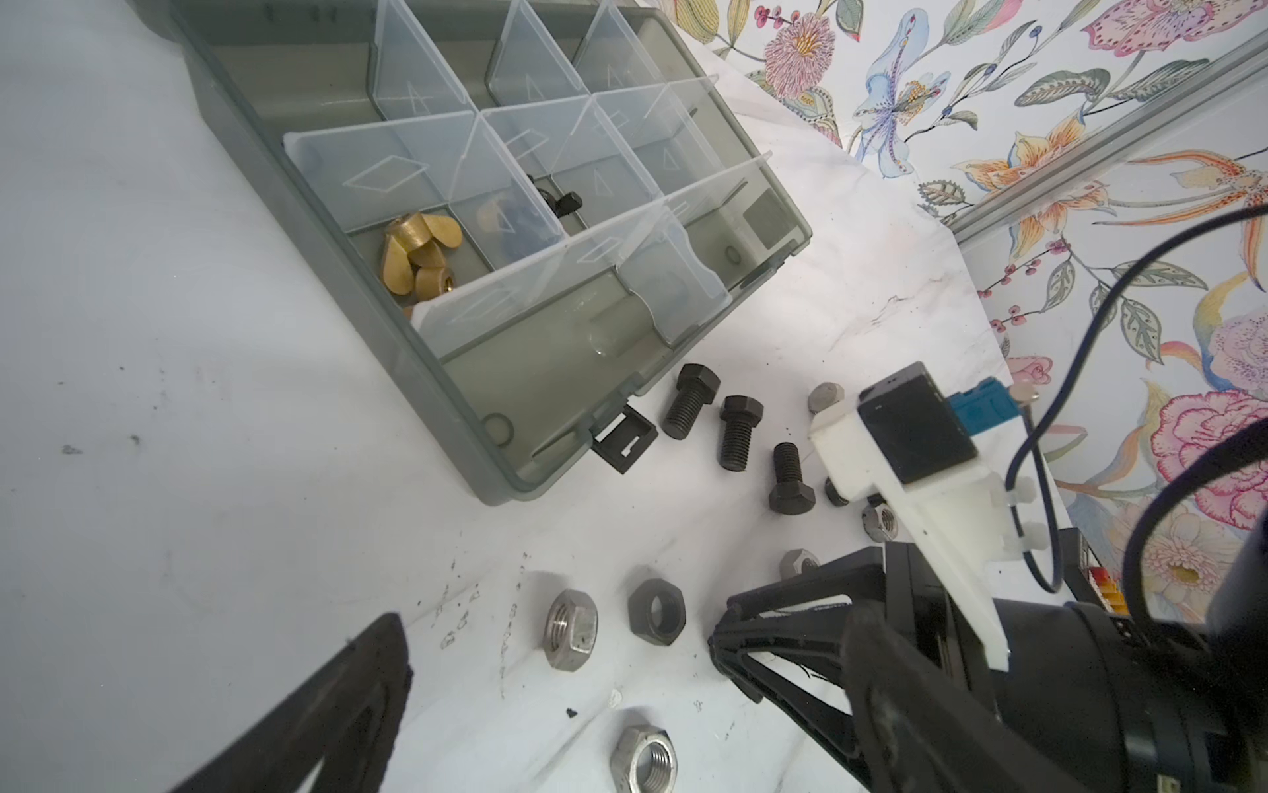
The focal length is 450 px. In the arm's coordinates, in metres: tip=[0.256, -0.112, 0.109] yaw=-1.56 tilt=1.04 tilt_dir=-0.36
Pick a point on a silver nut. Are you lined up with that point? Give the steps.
Silver nut: pixel (570, 637)
Spot straight below the gripper: (483, 634)
Error right in the image ≈ 0.026 m
Error up in the image ≈ 0.000 m
Image right, in the arm's axes = (cos(yaw), sin(yaw)) = (cos(-1.56), sin(-1.56)) = (0.011, -1.000)
Image up, in the arm's axes = (-sin(yaw), cos(yaw)) = (1.000, 0.011)
Move = error right * image right + error up * image up = 0.026 * (0.011, -1.000) + 0.000 * (1.000, 0.011) = (0.000, -0.026) m
New position = tip + move = (0.256, -0.112) + (0.000, -0.026) = (0.256, -0.138) m
Length of the move = sqrt(0.000^2 + (-0.026)^2) = 0.026 m
Lined up (within 0.02 m)? 0.026 >= 0.02, so no
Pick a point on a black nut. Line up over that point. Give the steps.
Black nut: pixel (658, 606)
Spot straight below the gripper: (483, 634)
Error right in the image ≈ 0.076 m
Error up in the image ≈ 0.010 m
Image right, in the arm's axes = (cos(yaw), sin(yaw)) = (cos(-1.56), sin(-1.56)) = (0.011, -1.000)
Image up, in the arm's axes = (-sin(yaw), cos(yaw)) = (1.000, 0.011)
Move = error right * image right + error up * image up = 0.076 * (0.011, -1.000) + 0.010 * (1.000, 0.011) = (0.011, -0.076) m
New position = tip + move = (0.256, -0.112) + (0.011, -0.076) = (0.267, -0.188) m
Length of the move = sqrt(0.011^2 + (-0.076)^2) = 0.077 m
Already lined up (within 0.02 m)? 0.077 >= 0.02, so no
